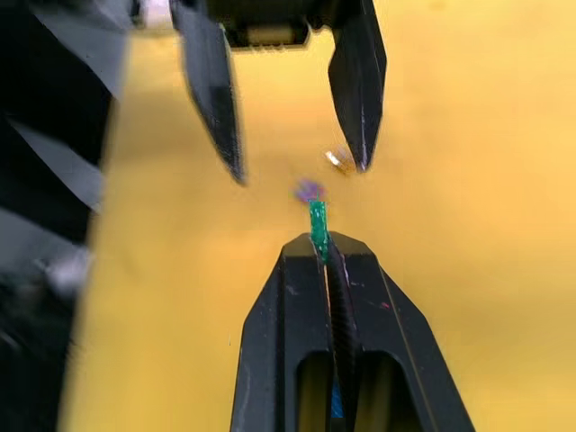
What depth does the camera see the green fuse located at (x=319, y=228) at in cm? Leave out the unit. 9.2
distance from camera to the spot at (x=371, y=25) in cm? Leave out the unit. 12.6
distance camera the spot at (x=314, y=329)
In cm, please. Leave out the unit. 6.1
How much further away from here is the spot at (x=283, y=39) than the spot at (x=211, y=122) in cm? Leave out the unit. 3.1
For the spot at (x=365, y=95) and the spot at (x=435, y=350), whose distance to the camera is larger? spot at (x=365, y=95)
